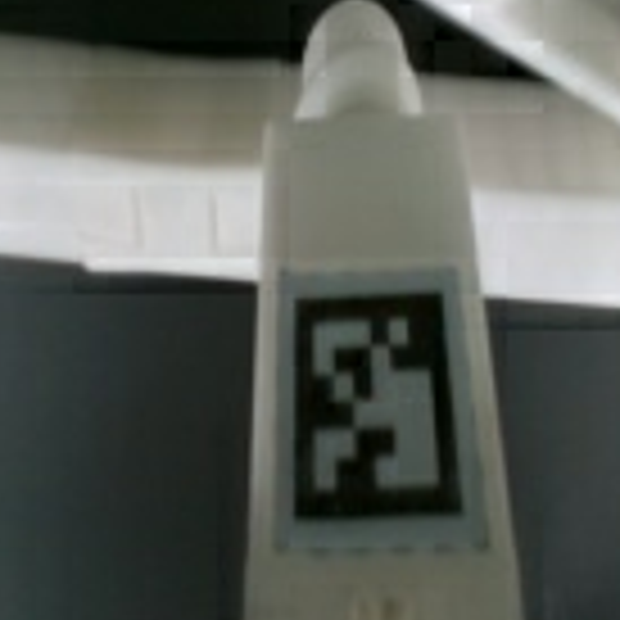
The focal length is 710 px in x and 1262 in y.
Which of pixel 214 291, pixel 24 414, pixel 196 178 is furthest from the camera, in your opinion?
pixel 24 414

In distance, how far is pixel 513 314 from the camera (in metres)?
0.232

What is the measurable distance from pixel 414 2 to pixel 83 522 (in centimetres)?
17.7

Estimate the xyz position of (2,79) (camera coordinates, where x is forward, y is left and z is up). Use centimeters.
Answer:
(19.4, 8.2, 3.4)

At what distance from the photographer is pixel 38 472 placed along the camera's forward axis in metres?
0.275

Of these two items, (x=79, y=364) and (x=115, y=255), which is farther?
(x=79, y=364)

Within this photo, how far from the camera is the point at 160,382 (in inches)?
9.95

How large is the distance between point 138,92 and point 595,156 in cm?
12.1

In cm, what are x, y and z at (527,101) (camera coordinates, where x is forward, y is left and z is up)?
(19.1, -5.8, 3.1)

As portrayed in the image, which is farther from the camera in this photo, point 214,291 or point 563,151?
point 214,291

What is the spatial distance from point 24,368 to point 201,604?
3.64 inches

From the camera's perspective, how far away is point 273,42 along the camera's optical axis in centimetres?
20.0

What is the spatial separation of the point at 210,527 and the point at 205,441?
29mm

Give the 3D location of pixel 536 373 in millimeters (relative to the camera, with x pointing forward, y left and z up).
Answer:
(241, -77, -12)

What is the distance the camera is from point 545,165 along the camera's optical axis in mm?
182

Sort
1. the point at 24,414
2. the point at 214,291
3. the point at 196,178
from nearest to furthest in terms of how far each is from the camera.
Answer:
the point at 196,178 → the point at 214,291 → the point at 24,414

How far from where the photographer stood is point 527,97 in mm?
192

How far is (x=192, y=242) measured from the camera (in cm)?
19.0

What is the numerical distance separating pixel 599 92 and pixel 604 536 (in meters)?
0.137

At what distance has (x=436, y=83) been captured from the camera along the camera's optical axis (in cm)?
19.7

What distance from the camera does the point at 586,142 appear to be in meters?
0.185

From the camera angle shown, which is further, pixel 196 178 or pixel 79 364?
pixel 79 364

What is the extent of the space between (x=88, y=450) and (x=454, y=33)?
0.160 m
